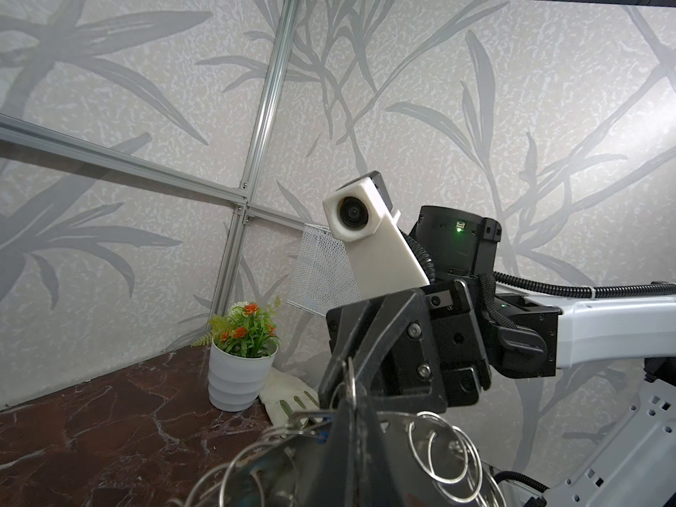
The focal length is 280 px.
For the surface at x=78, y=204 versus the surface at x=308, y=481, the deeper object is the surface at x=78, y=204.
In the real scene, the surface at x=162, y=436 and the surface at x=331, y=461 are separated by 55 cm, point to point.
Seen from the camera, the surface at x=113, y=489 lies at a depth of 39 cm.
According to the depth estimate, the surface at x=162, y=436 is 48 cm from the camera.
